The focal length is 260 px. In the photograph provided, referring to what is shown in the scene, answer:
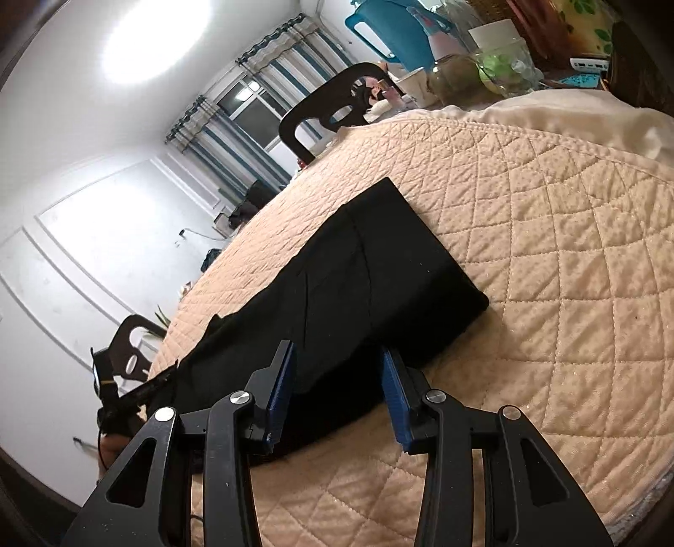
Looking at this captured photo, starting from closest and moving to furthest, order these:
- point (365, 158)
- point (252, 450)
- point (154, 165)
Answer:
point (252, 450), point (365, 158), point (154, 165)

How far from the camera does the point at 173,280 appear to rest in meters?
2.144

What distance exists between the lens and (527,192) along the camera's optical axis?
0.432 feet

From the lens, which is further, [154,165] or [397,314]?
[154,165]

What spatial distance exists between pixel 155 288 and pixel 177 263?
1.647 feet

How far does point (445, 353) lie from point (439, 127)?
0.897 feet

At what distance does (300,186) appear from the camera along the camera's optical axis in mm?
601

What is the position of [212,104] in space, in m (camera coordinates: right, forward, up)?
(-2.039, 3.198, 2.963)

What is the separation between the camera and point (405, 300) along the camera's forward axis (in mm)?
117

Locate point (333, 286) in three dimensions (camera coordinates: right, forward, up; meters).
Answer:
(-0.001, 0.177, -0.003)

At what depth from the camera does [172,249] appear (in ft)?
7.714

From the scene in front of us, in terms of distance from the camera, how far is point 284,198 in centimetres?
63.6

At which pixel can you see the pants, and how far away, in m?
[379,274], 0.147 m

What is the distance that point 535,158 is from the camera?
0.436 ft

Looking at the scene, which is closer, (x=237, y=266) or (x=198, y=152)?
(x=237, y=266)

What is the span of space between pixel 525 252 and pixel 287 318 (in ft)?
0.579

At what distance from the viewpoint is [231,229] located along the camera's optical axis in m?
3.636

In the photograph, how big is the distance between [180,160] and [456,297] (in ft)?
15.436
